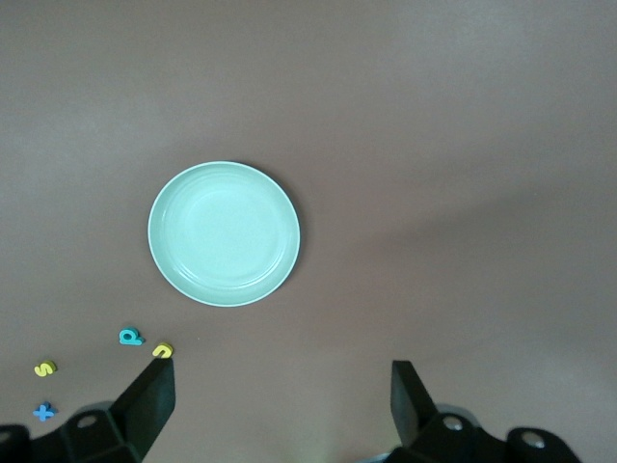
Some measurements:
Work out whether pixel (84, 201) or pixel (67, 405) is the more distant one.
pixel (67, 405)
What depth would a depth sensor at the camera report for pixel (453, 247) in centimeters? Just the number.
53
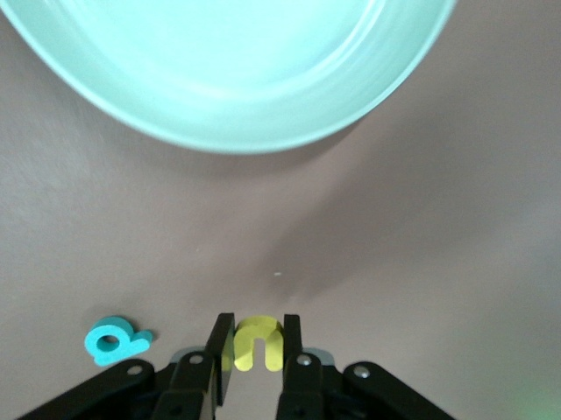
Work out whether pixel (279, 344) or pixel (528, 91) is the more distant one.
pixel (528, 91)
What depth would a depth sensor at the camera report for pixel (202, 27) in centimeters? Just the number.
16
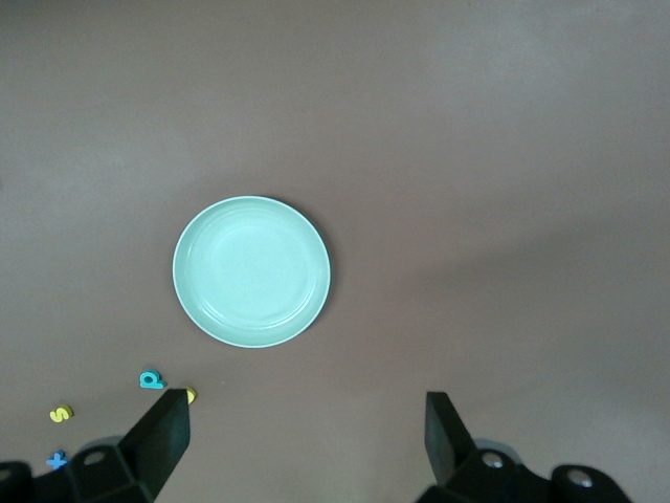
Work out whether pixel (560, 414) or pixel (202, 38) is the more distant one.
pixel (560, 414)
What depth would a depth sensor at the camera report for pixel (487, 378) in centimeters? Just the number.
58
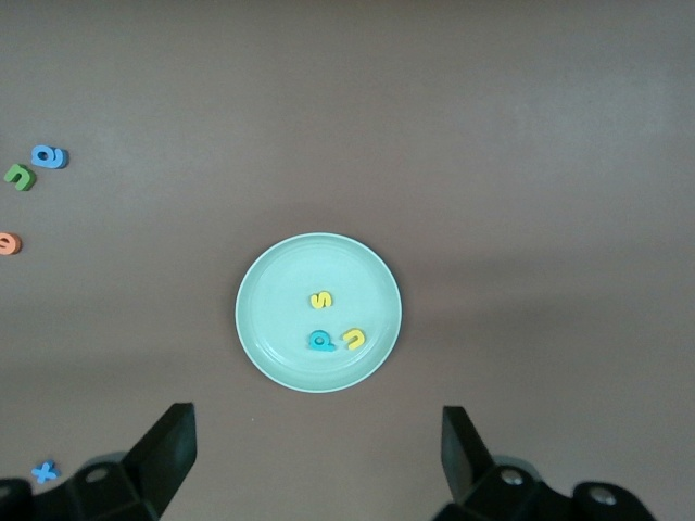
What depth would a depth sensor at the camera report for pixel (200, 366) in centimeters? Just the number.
53
